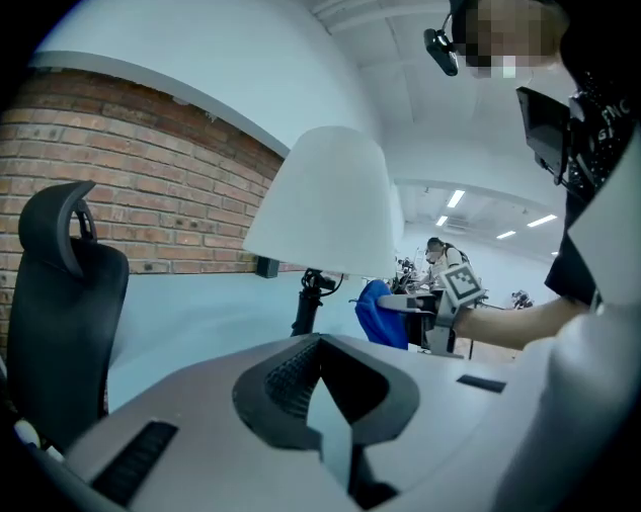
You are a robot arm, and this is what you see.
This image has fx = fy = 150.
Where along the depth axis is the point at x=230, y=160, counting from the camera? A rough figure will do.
58 cm
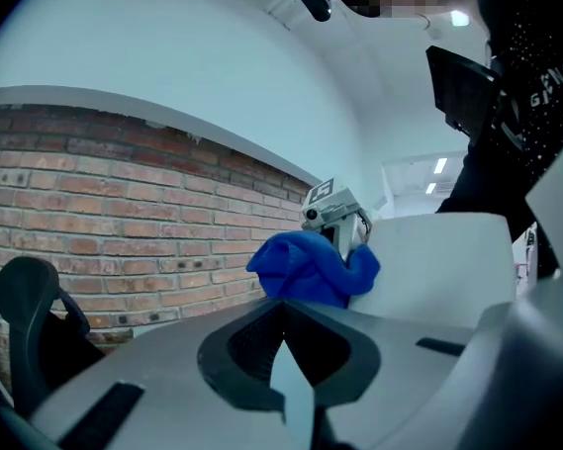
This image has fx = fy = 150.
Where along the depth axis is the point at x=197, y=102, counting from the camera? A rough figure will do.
35 cm
